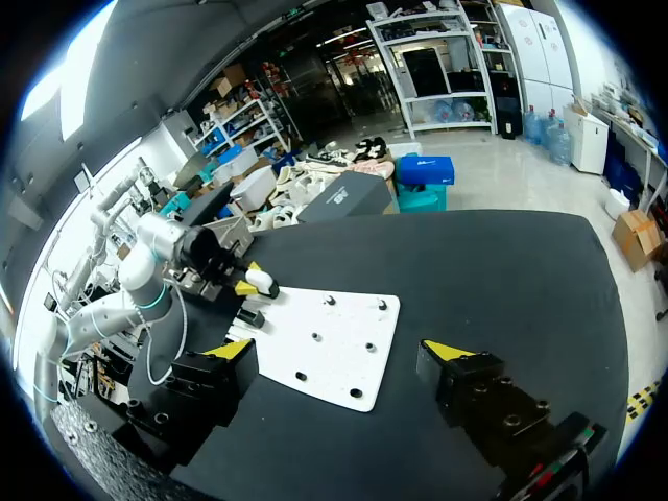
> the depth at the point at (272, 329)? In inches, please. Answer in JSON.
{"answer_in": 13.3}
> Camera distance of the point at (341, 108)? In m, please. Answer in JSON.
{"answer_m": 3.755}
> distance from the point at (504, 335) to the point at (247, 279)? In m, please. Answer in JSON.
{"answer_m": 0.392}
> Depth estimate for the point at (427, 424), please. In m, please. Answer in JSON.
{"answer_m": 0.175}
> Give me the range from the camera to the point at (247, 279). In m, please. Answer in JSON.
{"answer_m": 0.354}
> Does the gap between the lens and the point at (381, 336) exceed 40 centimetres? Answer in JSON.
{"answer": false}
